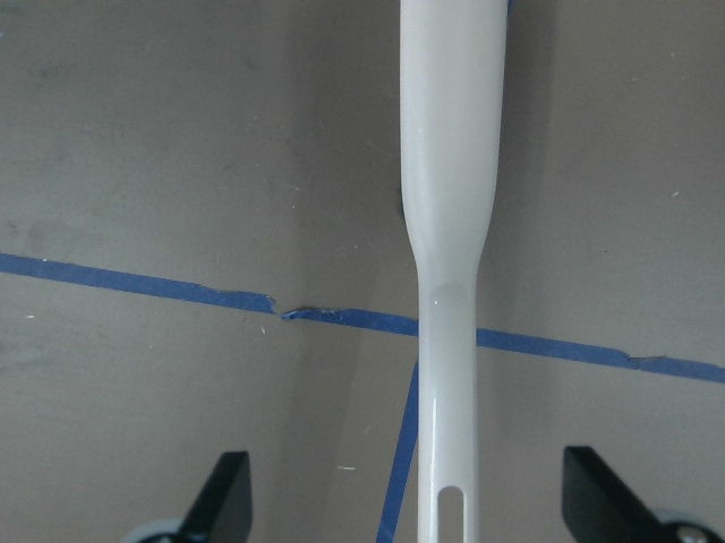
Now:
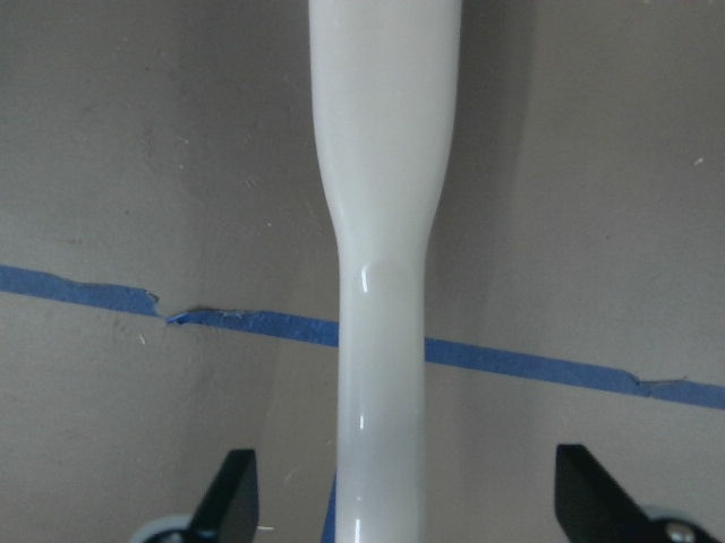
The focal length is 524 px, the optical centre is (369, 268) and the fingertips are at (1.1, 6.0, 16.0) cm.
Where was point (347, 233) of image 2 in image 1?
[424, 264]
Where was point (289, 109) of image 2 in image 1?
[371, 164]
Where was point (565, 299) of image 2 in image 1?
[574, 297]
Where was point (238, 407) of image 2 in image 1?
[331, 379]
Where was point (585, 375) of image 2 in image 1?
[588, 353]
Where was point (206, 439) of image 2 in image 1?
[307, 403]
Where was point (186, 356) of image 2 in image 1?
[294, 343]
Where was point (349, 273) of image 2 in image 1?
[426, 292]
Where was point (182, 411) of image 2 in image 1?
[290, 382]
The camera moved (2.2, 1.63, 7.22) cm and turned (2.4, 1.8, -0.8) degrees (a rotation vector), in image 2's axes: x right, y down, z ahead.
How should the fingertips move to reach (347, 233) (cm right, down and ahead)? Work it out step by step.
In image 1: (424, 264)
Lens distortion: small
With the camera's turn undone = (424, 264) rotated by (-2.4, -1.8, 0.8) degrees = (407, 287)
Parallax in x = 407 - 347 = 60 px
Pixels from centre = 407 - 369 = 38 px
Depth = (focal length * move right - pixels from centre * move ahead) / parallax = (524 * 2.2 - 38 * 7.22) / 60 = (1152.8 - 274.36) / 60 = 878.44 / 60 = 14.6 cm
Right of the camera = (x - centre x) * depth / focal length = (347 - 369) * 14.6 / 524 = -0.6 cm
Down from the camera = (y - centre y) * depth / focal length = (233 - 268) * 14.6 / 524 = -1.0 cm
From the fingertips = (right, down, depth) - fingertips = (-0.6, -1.0, 14.6) - (1.1, 6.0, 16.0) = (-1.7, -7.0, -1.4) cm
Would the fingertips close on that exact spot? no
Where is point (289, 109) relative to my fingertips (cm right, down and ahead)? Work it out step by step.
In image 1: (371, 164)
Lens distortion: small
With the camera's turn undone = (371, 164) rotated by (-2.4, -1.8, 0.8) degrees = (356, 187)
Parallax in y = 187 - 109 = 78 px
Pixels from centre = 187 - 268 = -81 px
Depth = (focal length * move down - pixels from centre * move ahead) / parallax = (524 * 1.63 - (-81) * 7.22) / 78 = (854.12 - (-584.82)) / 78 = 1438.94 / 78 = 18.4 cm
Right of the camera = (x - centre x) * depth / focal length = (289 - 369) * 18.4 / 524 = -2.8 cm
Down from the camera = (y - centre y) * depth / focal length = (109 - 268) * 18.4 / 524 = -5.6 cm
From the fingertips = (right, down, depth) - fingertips = (-2.8, -5.6, 18.4) - (1.1, 6.0, 16.0) = (-3.9, -11.6, 2.4) cm
Would the fingertips close on that exact spot? no
